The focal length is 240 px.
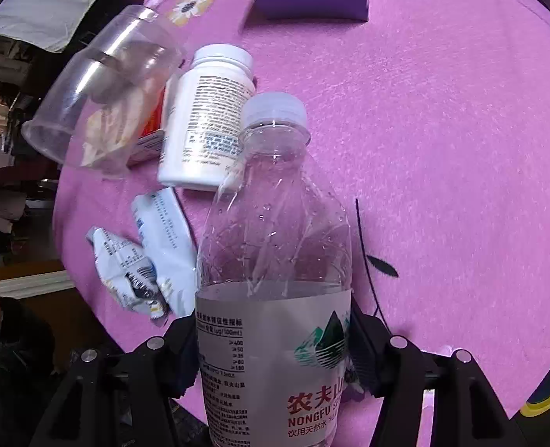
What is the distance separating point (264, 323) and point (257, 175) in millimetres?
52

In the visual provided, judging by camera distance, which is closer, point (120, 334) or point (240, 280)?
point (240, 280)

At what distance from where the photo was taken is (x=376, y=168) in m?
0.112

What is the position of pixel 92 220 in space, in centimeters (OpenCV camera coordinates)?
(-18.3, -0.6, 19.0)

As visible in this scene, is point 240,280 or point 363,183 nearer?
point 240,280

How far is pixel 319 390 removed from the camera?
6.8cm

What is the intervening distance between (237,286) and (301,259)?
22 mm

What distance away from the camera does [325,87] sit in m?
0.120

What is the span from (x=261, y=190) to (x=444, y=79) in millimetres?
129

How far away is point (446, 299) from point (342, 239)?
73 millimetres

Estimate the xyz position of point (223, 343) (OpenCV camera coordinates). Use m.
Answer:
(-0.017, 0.039, 0.070)

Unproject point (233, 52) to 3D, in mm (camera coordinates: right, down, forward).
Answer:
(-21, -91, 102)

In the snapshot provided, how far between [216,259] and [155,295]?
2.75 inches

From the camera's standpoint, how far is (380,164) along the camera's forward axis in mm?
111

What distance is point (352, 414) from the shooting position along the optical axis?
111 mm

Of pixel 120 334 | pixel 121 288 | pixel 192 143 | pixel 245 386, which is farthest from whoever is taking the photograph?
pixel 120 334

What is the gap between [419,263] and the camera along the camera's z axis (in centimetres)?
10.4

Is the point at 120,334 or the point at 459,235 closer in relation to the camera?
the point at 459,235

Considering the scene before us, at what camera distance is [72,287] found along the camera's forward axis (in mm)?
214

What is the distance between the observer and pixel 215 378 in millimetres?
70

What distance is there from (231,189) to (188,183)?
2.6cm

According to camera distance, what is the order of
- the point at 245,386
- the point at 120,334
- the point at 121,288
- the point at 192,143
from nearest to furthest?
the point at 245,386, the point at 192,143, the point at 121,288, the point at 120,334

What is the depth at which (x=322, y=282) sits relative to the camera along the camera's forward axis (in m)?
0.077
